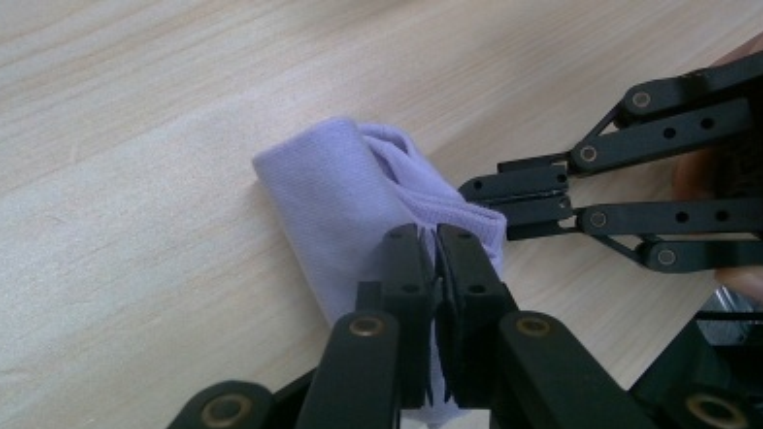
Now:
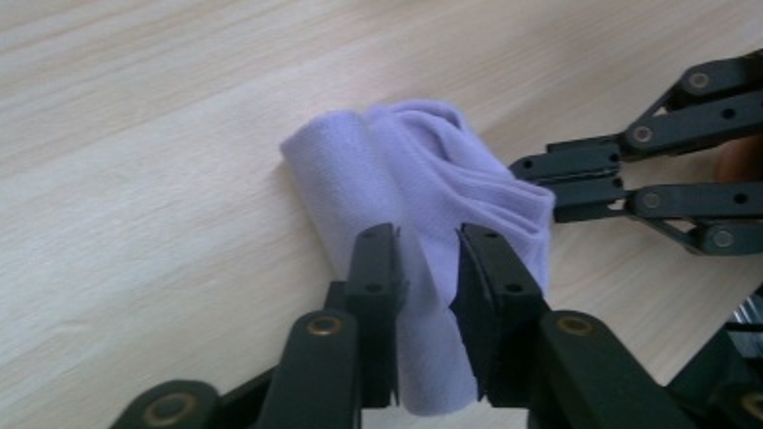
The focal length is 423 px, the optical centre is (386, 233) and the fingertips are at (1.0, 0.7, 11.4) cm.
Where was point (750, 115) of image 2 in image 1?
[689, 135]
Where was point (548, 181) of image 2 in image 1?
[501, 200]
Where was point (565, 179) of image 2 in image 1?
[517, 199]
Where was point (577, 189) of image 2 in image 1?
[528, 208]
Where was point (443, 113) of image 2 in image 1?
[390, 137]
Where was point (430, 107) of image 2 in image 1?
[376, 131]
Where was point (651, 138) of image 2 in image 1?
[596, 158]
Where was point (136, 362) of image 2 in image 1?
[80, 406]
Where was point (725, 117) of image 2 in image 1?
[666, 136]
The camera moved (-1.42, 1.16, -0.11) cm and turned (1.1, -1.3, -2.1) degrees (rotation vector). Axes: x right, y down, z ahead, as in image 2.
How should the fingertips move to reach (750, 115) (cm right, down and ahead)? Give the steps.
In image 1: (689, 135)
Lens distortion: small
Corrected for the turn = (689, 135) rotated by (-1.1, 1.3, 2.1) degrees = (706, 153)
Shift in x = 706 - 750 = -44 px
Pixels from centre = 706 - 386 = 320 px
Depth = (focal length * move right - pixels from centre * move ahead) / shift = (423 * (-1.42) - 320 * (-0.11)) / (-44) = (-600.66 - (-35.2)) / (-44) = -565.46 / (-44) = 12.9 cm
Right of the camera = (x - centre x) * depth / focal length = (750 - 386) * 12.9 / 423 = 11.1 cm
Down from the camera = (y - centre y) * depth / focal length = (115 - 233) * 12.9 / 423 = -3.6 cm
Offset = (right, down, depth) - fingertips = (11.1, -3.6, 12.9) - (1.0, 0.7, 11.4) = (10.1, -4.3, 1.5) cm
Between the fingers? no
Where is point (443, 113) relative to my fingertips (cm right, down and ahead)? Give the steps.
In image 1: (390, 137)
Lens distortion: small
Corrected for the turn = (390, 137) rotated by (-1.1, 1.3, 2.1) degrees = (403, 146)
Shift in x = 403 - 443 = -40 px
Pixels from centre = 403 - 386 = 17 px
Depth = (focal length * move right - pixels from centre * move ahead) / shift = (423 * (-1.42) - 17 * (-0.11)) / (-40) = (-600.66 - (-1.87)) / (-40) = -598.79 / (-40) = 15.0 cm
Right of the camera = (x - centre x) * depth / focal length = (443 - 386) * 15.0 / 423 = 2.0 cm
Down from the camera = (y - centre y) * depth / focal length = (113 - 233) * 15.0 / 423 = -4.3 cm
Offset = (right, down, depth) - fingertips = (2.0, -4.3, 15.0) - (1.0, 0.7, 11.4) = (1.0, -5.0, 3.6) cm
Between the fingers? no
